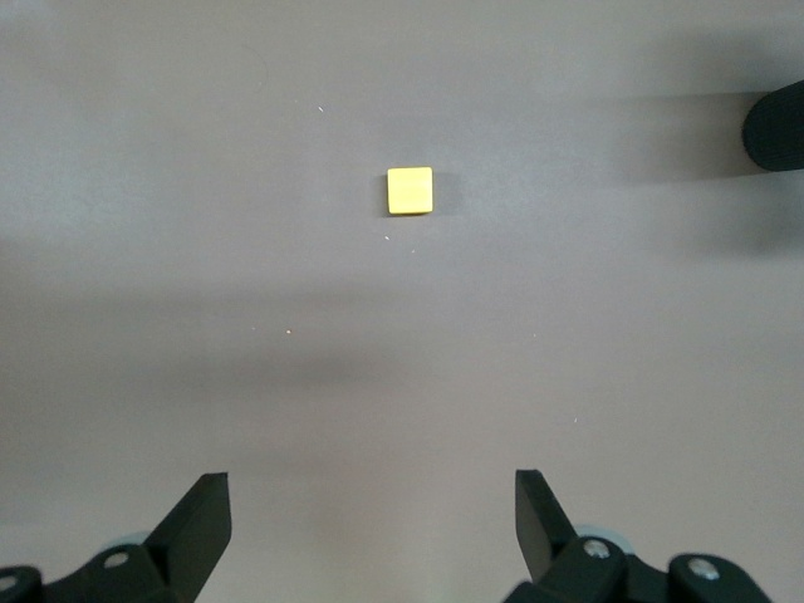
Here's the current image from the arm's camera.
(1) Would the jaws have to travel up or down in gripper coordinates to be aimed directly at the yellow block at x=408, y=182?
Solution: up
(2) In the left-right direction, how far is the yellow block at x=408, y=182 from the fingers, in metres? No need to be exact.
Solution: right 0.02 m
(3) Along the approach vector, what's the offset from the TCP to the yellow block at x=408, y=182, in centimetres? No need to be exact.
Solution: 40 cm
